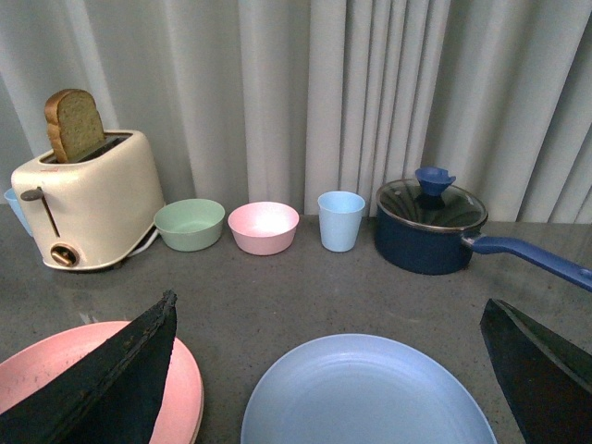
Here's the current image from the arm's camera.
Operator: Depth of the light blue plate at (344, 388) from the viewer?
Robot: 380 millimetres
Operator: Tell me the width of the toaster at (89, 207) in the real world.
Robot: 207 millimetres
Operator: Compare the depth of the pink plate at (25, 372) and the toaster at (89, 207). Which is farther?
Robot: The toaster
